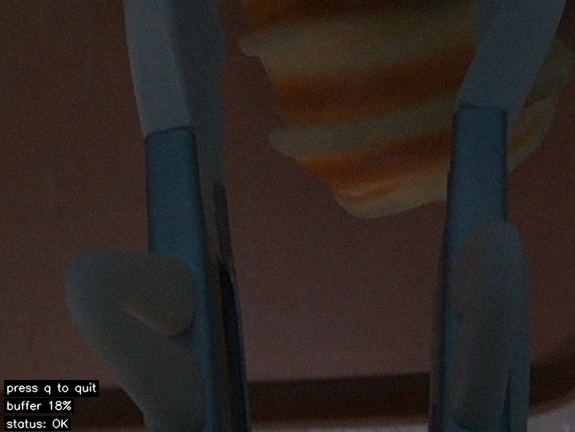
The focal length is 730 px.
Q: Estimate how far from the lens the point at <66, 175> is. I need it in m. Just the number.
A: 0.196
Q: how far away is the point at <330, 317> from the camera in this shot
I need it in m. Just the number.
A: 0.194
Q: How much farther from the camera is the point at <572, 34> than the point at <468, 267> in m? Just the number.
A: 0.090
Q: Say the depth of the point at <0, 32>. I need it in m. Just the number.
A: 0.190
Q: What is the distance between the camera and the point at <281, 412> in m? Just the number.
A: 0.194
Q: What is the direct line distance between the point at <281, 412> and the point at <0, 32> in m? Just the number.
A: 0.121
